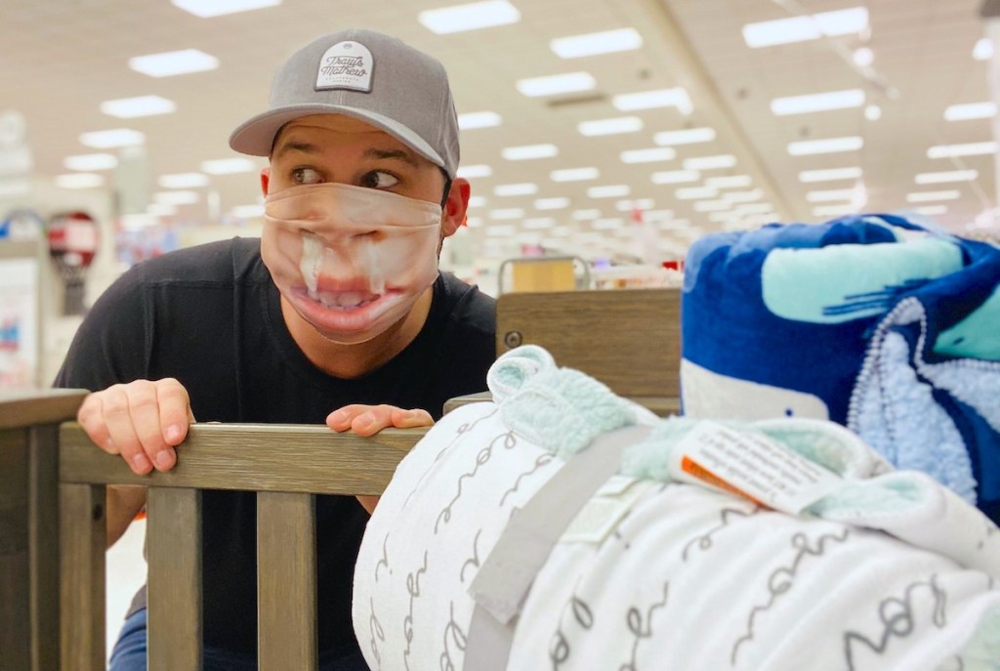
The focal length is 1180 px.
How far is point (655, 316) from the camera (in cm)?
142.8
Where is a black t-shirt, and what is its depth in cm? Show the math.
Location: (265, 385)
Edges: (139, 265), (367, 517)
Apparent size = √((367 - 139)² + (517 - 265)²) = 340 px
True size ≈ 36.3 cm
Distance from the camera = focal length × true size / apparent size = 1180 × 36.3 / 340 = 126.0 cm
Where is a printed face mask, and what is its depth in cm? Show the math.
Location: (349, 256)
Edges: (263, 236), (435, 274)
Apparent size = √((435 - 263)² + (274 - 236)²) = 176 px
True size ≈ 17.3 cm
Distance from the camera = focal length × true size / apparent size = 1180 × 17.3 / 176 = 116.0 cm
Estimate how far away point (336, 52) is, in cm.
118.1
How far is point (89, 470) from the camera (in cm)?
102.6
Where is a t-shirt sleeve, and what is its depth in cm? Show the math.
Location: (110, 339)
Edges: (83, 388), (141, 270)
Apparent size = √((141 - 83)² + (388 - 270)²) = 131 px
True size ≈ 14.0 cm
Distance from the camera = focal length × true size / apparent size = 1180 × 14.0 / 131 = 126.1 cm
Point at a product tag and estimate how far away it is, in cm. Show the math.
Location: (750, 468)
Edges: (674, 448), (836, 488)
Apparent size = √((836 - 674)² + (488 - 448)²) = 167 px
True size ≈ 9.8 cm
Distance from the camera = focal length × true size / apparent size = 1180 × 9.8 / 167 = 69.2 cm
